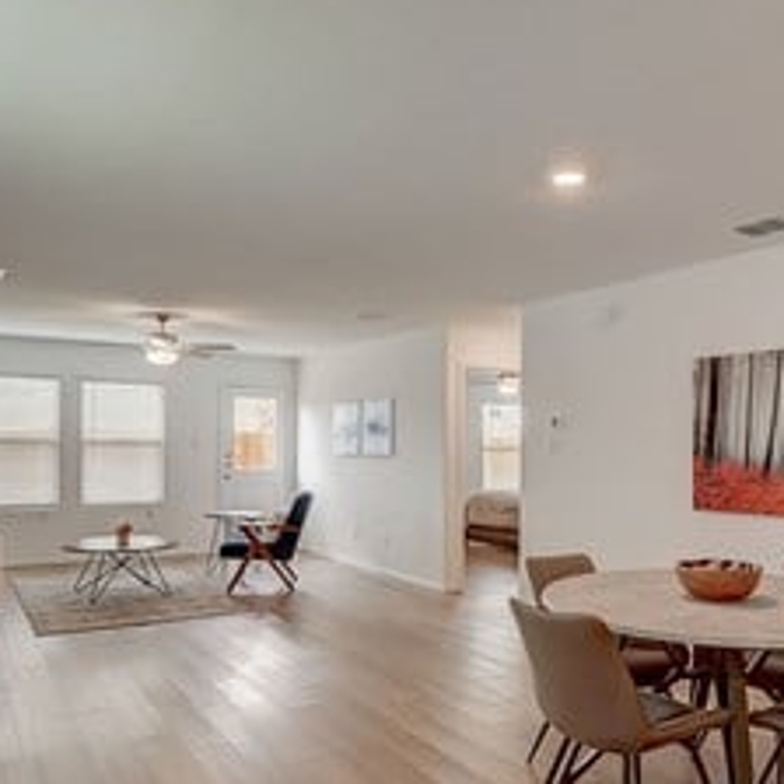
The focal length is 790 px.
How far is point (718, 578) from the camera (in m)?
2.693
